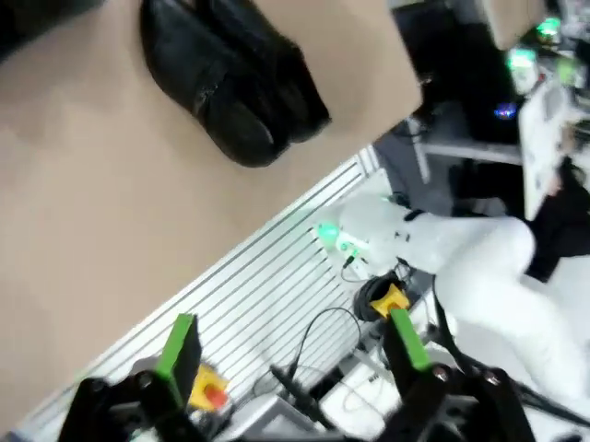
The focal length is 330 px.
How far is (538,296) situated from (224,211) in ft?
1.669

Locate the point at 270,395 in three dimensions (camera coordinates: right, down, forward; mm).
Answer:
(-56, 394, 710)

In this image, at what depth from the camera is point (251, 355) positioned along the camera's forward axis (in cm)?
72.5

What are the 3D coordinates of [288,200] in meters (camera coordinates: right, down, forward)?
(-0.010, -0.040, 0.514)

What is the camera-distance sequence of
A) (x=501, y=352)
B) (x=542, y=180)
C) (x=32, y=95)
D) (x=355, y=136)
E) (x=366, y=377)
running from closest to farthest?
(x=32, y=95) < (x=355, y=136) < (x=366, y=377) < (x=542, y=180) < (x=501, y=352)

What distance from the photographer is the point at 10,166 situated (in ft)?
0.953

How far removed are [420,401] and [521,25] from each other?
182.3 centimetres

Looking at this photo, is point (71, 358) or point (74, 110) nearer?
point (74, 110)

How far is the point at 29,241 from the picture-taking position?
1.054 feet

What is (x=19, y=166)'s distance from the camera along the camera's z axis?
0.297 meters

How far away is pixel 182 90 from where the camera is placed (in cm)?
35.4

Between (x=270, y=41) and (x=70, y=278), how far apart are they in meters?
0.385

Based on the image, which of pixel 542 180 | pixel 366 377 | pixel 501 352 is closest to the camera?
pixel 366 377

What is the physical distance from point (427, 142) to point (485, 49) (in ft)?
2.729

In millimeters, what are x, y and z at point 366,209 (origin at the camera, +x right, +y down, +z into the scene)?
(156, -36, 715)

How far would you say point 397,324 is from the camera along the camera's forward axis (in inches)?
4.88

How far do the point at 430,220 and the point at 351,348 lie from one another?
46.4 centimetres

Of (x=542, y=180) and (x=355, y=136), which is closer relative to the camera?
(x=355, y=136)

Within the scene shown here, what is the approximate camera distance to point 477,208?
7.575 ft

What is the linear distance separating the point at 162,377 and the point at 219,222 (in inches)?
14.73

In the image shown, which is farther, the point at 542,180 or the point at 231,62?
the point at 542,180

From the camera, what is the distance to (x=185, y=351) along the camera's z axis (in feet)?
0.387

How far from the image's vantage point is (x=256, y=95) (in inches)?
14.19
